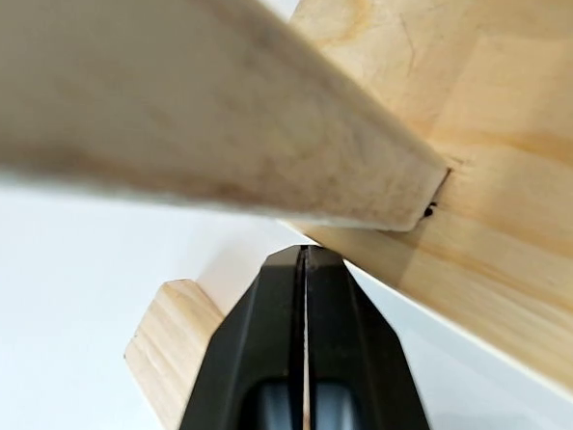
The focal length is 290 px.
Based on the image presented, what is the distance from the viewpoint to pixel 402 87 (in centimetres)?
10.0

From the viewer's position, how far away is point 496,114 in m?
0.09

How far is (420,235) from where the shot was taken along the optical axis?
0.08 m

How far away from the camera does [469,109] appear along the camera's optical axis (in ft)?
0.30

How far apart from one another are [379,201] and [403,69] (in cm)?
5.8

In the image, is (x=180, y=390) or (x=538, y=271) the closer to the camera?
(x=538, y=271)

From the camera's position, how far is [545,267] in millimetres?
71

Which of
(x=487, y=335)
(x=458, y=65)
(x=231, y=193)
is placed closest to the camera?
(x=231, y=193)

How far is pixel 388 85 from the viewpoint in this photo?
0.337 feet

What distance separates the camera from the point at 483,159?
84mm

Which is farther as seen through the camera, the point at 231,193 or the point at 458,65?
the point at 458,65

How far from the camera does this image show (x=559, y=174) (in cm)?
7.3

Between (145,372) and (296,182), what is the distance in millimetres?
115

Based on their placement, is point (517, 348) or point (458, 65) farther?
point (458, 65)

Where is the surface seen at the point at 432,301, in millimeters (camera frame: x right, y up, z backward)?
(43, -25, -83)

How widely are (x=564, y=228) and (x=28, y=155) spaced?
0.353ft

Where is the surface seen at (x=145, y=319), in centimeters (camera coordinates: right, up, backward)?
(-6.2, -4.6, -13.0)

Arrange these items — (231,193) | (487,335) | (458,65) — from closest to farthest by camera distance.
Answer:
(231,193) → (487,335) → (458,65)

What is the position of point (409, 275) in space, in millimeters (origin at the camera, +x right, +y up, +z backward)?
(37, -18, -84)

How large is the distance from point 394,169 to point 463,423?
7.3 cm

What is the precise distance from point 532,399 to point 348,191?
7.2cm

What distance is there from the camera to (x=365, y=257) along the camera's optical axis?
0.294 feet
